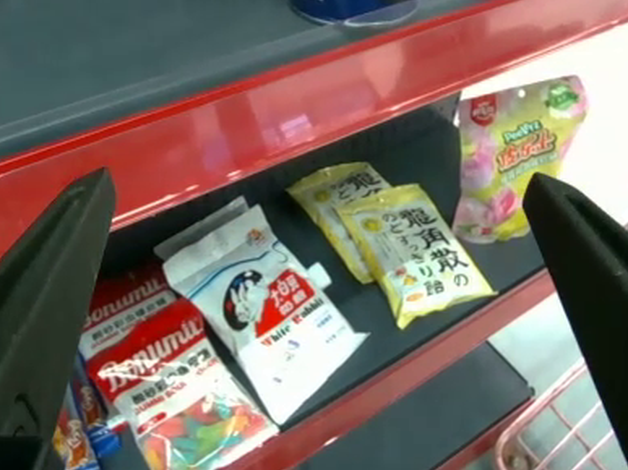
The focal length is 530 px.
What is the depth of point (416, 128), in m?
0.796
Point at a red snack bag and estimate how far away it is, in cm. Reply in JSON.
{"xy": [159, 375], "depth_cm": 52.4}
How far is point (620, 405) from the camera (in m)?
0.097
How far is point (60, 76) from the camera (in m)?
0.228
